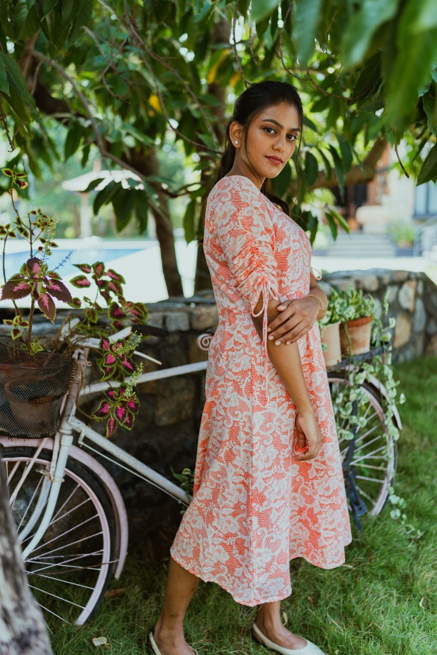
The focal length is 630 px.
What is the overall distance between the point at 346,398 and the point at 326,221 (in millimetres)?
1065

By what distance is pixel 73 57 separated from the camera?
3.27 metres

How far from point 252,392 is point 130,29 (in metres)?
1.54

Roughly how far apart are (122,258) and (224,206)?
16.3 meters

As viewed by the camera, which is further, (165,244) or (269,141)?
(165,244)

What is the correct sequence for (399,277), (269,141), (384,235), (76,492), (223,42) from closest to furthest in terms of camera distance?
(269,141)
(76,492)
(223,42)
(399,277)
(384,235)

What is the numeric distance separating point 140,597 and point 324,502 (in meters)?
0.80

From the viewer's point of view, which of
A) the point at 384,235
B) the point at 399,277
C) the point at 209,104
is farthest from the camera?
the point at 384,235

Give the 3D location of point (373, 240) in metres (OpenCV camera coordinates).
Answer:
(4.71, -2.65, 19.19)

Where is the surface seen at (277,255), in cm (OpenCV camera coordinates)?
(16, -19, 167)

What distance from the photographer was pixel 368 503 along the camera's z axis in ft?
9.34

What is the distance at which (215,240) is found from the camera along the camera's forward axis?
1650mm

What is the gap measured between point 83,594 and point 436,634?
118 centimetres

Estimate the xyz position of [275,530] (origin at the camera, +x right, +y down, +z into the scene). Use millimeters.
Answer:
(155, 550, 1711)

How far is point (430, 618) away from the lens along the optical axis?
208 centimetres

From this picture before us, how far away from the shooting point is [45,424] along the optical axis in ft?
5.58

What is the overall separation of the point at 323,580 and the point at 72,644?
0.91 m

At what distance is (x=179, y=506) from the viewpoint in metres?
2.18

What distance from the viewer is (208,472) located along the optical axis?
1.75 metres

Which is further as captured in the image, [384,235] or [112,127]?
[384,235]

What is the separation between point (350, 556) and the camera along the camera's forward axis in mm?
2424

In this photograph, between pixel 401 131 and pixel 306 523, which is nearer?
pixel 401 131

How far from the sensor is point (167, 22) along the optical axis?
113 inches
